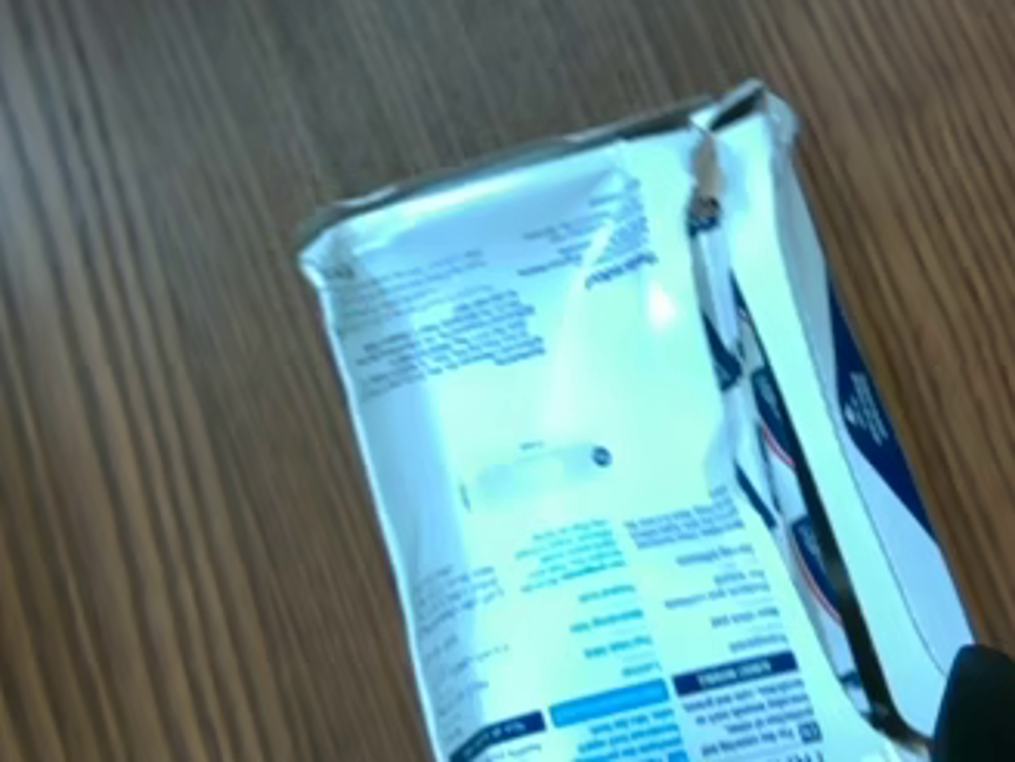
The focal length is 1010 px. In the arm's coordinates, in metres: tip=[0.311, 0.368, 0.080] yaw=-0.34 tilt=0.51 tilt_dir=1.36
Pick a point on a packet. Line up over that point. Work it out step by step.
Packet: at (620, 515)
Where the gripper would land: (484, 572)
Offset right in the picture ≈ 0.022 m
Offset up in the picture ≈ 0.010 m
Picture right, in the arm's axes = (cos(yaw), sin(yaw)) = (cos(-0.34), sin(-0.34)) = (0.943, -0.333)
Picture up, in the arm's axes = (-sin(yaw), cos(yaw)) = (0.333, 0.943)
Move = offset right × picture right + offset up × picture up = 0.022 × (0.943, -0.333) + 0.010 × (0.333, 0.943) = (0.024, 0.002) m
New position = tip + move = (0.311, 0.368) + (0.024, 0.002) = (0.335, 0.370) m
Distance to move = √(0.024² + 0.002²) = 0.024 m
Lined up before moving (within 0.02 m)? 0.024 ≥ 0.02, so no
